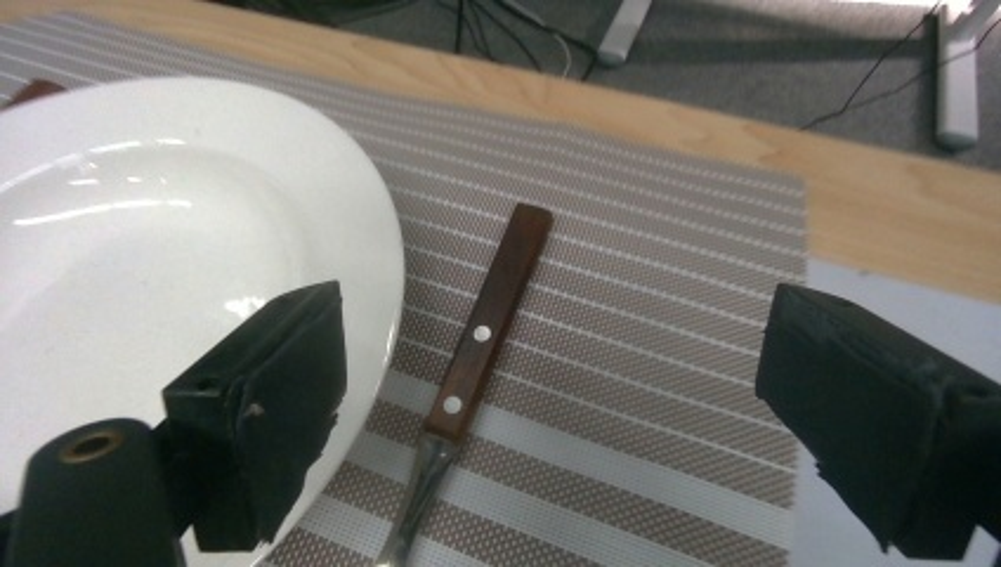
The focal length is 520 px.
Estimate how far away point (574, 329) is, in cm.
19.0
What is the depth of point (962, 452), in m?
0.060
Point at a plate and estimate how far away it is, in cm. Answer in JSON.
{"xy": [142, 249], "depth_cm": 20.3}
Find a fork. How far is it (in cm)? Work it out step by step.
Location: (473, 355)
Opposite edges: (443, 380), (480, 395)
Span in pixels = √((480 - 443)² + (395 - 380)²) = 40 px
True span ≈ 1.3 cm
Distance from the camera = focal length · true span / span in pixels = 520 · 1.3 / 40 = 16.9 cm
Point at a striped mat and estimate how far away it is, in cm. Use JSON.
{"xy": [662, 390], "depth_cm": 17.7}
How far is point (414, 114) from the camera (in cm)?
26.4
